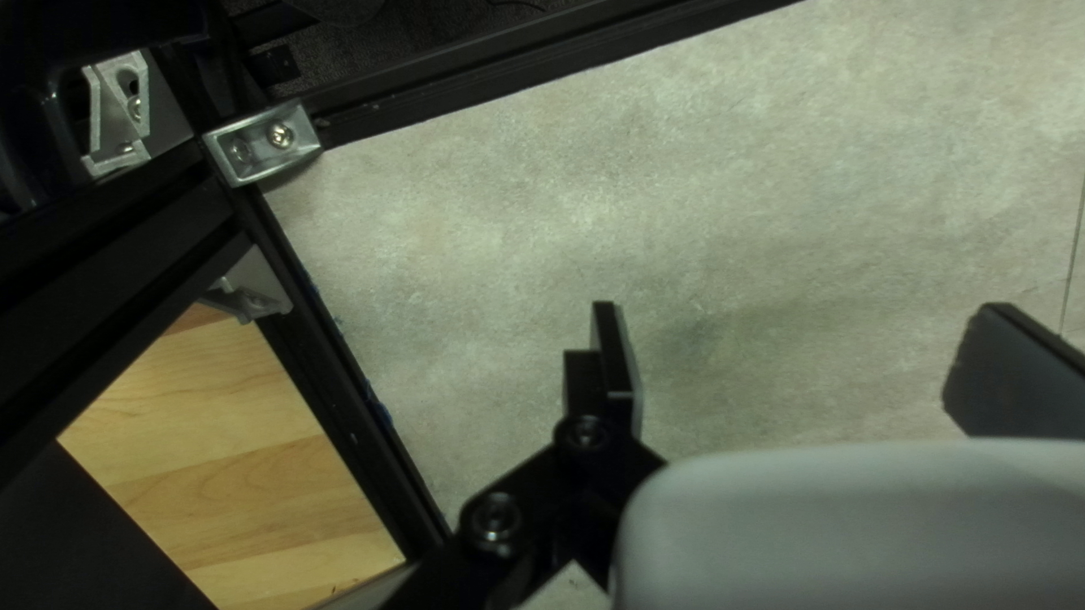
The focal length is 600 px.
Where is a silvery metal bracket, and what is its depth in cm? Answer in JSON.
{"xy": [260, 142], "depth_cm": 21.3}
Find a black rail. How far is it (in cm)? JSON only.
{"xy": [556, 57], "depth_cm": 20.9}
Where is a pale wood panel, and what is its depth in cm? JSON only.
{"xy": [250, 453], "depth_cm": 29.9}
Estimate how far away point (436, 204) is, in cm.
23.4
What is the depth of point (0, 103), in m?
0.192
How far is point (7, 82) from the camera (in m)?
0.195
